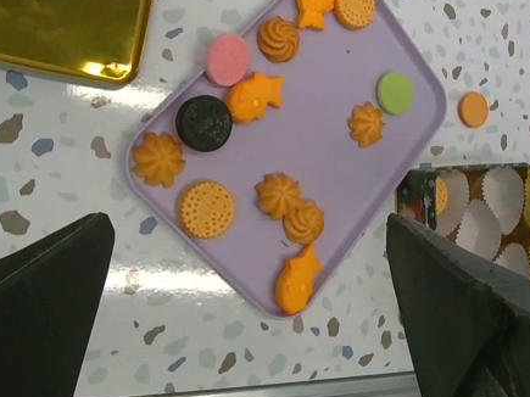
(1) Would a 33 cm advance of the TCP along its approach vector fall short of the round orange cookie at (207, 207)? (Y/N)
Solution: N
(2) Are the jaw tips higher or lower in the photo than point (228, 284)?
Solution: Higher
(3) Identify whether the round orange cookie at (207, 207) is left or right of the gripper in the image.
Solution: Left
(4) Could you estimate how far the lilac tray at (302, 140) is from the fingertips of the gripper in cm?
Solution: ~29.9 cm
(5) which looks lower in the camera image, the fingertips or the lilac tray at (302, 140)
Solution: The fingertips
